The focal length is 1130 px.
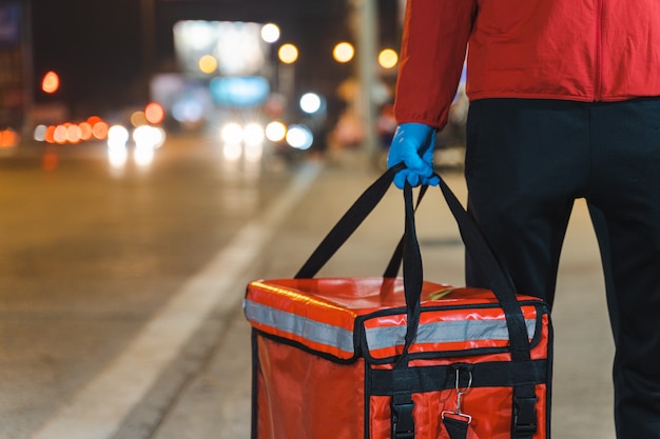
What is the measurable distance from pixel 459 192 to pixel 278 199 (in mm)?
2698

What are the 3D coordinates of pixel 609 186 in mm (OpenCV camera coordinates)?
(612, -71, 2475)

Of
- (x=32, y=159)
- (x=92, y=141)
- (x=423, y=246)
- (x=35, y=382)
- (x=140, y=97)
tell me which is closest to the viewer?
(x=35, y=382)

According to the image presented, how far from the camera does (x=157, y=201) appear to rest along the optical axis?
14.0 metres

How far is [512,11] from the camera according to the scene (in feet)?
8.20

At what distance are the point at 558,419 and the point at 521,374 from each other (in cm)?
150

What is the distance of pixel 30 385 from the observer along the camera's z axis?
14.3 feet

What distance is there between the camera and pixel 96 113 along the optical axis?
157ft

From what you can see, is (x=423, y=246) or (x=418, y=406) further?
(x=423, y=246)

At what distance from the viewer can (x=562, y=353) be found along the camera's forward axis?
4.91 meters

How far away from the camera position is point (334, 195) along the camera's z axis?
15.2 metres

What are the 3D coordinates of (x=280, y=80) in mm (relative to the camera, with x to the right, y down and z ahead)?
(-1913, -5429, 44188)

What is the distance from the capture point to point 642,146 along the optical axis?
246 centimetres

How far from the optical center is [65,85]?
138 ft

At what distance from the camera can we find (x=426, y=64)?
2605 millimetres

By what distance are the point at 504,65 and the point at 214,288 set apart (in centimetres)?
458

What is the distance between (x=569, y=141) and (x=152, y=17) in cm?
6550

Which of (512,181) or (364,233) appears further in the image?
(364,233)

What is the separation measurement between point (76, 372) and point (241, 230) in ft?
19.5

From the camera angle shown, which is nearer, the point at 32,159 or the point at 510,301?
the point at 510,301

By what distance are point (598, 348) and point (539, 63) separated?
2778 millimetres

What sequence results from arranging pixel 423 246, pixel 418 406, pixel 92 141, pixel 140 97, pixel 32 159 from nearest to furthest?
pixel 418 406, pixel 423 246, pixel 32 159, pixel 92 141, pixel 140 97

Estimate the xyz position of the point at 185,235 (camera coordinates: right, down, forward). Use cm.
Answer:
(-129, 14, 1005)
